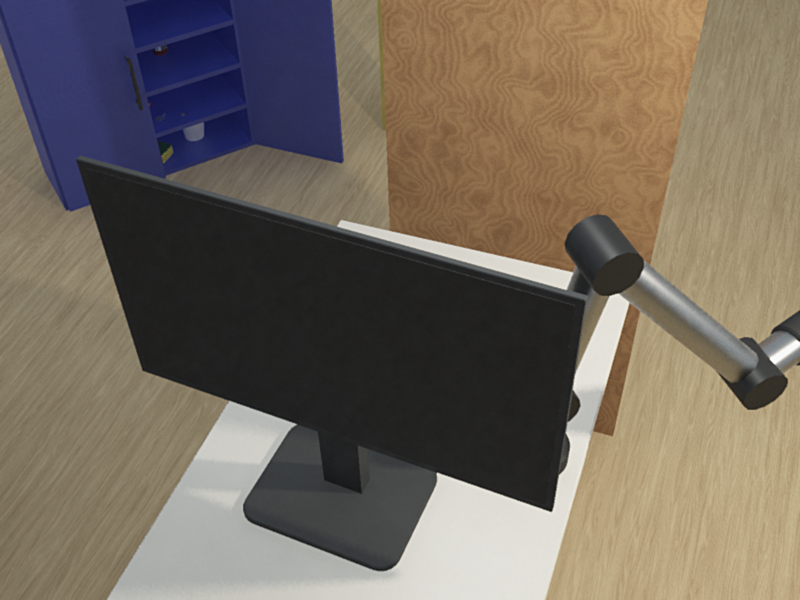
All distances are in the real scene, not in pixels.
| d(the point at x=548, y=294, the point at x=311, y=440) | 56 cm |
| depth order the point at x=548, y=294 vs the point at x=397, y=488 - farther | the point at x=397, y=488 |
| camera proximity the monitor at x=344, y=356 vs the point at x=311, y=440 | the monitor at x=344, y=356 |
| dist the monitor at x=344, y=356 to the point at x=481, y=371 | 16 cm |
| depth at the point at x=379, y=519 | 126 cm |
